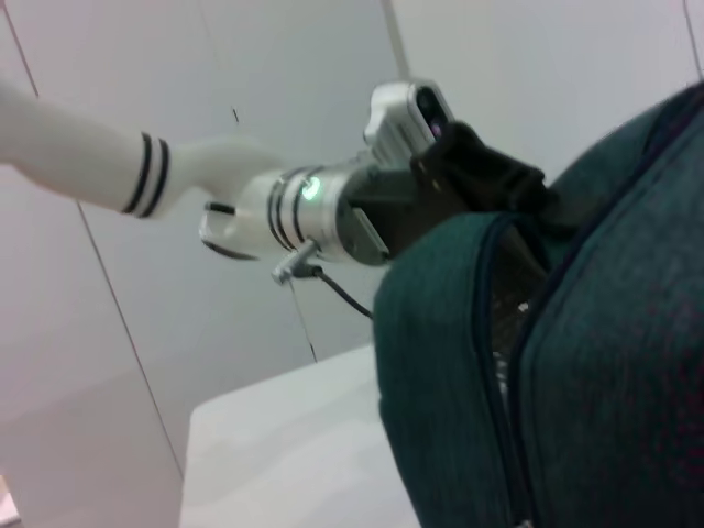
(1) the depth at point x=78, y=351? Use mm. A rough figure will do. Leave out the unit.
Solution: 1360
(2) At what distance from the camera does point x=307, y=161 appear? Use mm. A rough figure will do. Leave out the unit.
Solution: 1394
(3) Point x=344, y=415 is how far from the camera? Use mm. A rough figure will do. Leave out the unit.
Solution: 547
